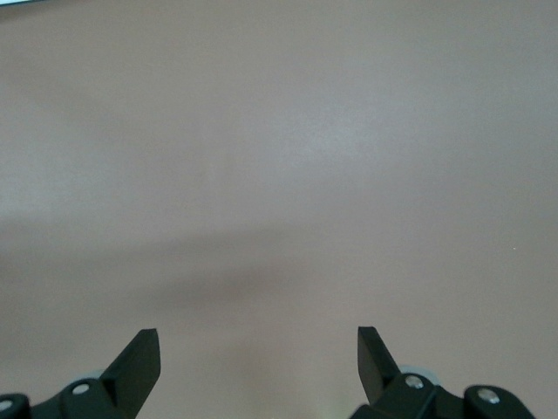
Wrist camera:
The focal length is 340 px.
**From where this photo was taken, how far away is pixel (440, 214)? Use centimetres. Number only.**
64.8

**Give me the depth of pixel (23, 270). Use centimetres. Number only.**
68.8

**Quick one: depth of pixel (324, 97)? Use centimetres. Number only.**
63.5

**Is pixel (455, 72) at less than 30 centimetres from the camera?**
No

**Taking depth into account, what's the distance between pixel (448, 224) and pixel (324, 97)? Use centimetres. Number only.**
34.1

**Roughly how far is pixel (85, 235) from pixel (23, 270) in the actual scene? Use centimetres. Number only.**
15.5

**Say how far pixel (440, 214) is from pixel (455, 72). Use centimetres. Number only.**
26.6

